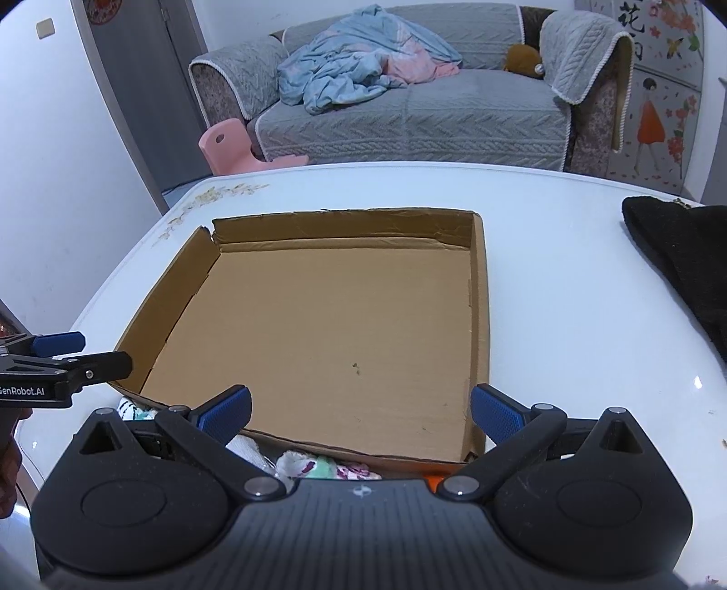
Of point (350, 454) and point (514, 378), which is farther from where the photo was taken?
point (514, 378)

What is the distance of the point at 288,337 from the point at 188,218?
1.235 ft

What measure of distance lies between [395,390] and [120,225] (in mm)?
1503

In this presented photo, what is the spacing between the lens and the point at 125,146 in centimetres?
112.0

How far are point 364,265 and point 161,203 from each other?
5.035 ft

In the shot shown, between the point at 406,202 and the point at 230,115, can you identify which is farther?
the point at 230,115

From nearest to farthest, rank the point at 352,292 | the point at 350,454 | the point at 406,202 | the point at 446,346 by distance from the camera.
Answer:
1. the point at 350,454
2. the point at 446,346
3. the point at 352,292
4. the point at 406,202

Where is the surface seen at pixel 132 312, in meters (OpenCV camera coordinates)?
(-0.308, 0.006, 0.382)

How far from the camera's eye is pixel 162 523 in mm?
40

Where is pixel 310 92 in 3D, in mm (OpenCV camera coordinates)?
(-191, -822, 1080)

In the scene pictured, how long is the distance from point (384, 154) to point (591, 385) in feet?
3.65

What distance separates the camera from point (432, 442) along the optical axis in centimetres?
21.0

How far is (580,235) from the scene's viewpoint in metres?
0.32

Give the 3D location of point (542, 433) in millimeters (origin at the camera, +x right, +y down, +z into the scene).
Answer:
(46, 32, 72)

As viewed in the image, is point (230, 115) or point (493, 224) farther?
point (230, 115)

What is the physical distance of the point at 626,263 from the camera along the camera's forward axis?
27.8 cm

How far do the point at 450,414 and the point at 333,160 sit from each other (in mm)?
1177

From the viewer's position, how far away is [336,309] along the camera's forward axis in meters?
0.31

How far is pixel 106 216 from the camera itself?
3.626ft

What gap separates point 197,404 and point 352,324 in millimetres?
156

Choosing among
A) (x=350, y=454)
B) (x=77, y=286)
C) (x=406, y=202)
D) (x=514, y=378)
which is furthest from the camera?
(x=77, y=286)

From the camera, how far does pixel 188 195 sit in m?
0.59

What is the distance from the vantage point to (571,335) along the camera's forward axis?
0.24m
